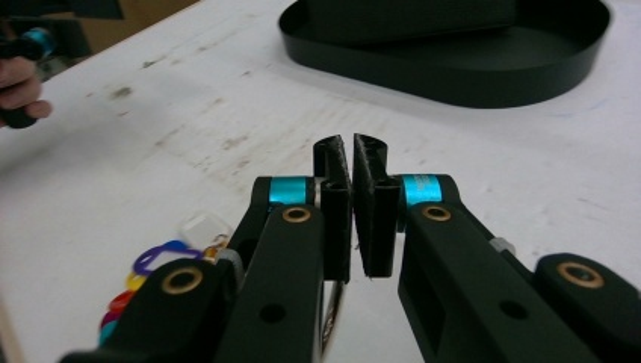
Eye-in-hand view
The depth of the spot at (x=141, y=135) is 30.4 centimetres.
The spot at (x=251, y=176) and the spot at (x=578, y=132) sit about 21.2 centimetres from each other.
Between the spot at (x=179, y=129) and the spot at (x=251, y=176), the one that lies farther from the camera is the spot at (x=179, y=129).
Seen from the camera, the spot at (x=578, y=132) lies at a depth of 20.0 centimetres.
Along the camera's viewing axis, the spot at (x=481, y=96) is 22.5 centimetres out.
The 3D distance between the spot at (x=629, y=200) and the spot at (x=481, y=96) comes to 10.2 centimetres.
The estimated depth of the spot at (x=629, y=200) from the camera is 16.3 centimetres.
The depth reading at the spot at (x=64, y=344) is 17.3 centimetres.
